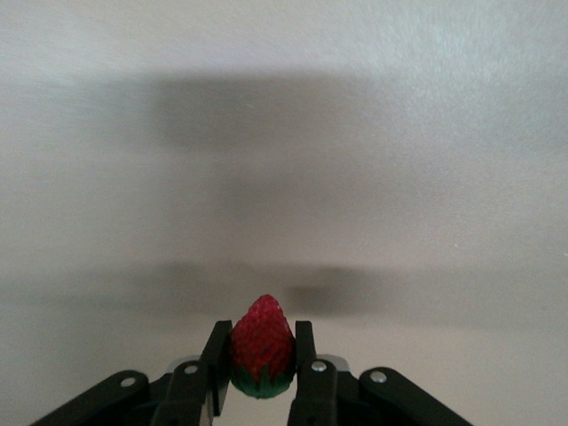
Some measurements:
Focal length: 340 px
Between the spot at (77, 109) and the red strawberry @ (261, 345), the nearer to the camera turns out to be the red strawberry @ (261, 345).
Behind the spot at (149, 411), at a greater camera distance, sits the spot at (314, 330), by 94 mm.
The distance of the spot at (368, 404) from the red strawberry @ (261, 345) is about 48 mm.
